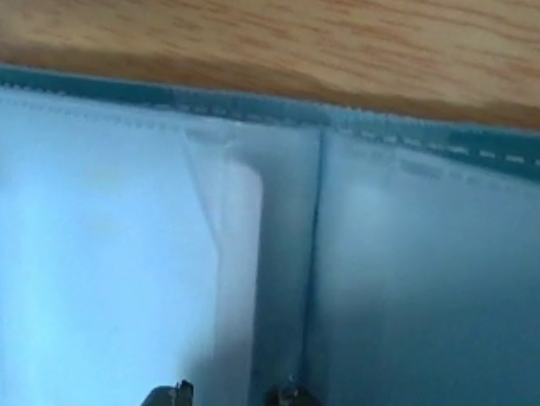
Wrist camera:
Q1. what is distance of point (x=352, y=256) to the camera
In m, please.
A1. about 0.09 m

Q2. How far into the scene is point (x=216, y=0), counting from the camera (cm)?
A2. about 10 cm

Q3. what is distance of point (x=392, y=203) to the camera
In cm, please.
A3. about 8 cm

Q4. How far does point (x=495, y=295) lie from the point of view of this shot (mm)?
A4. about 79 mm

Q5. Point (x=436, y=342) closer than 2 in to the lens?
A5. no

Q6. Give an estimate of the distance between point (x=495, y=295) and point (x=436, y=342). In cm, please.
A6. about 1 cm

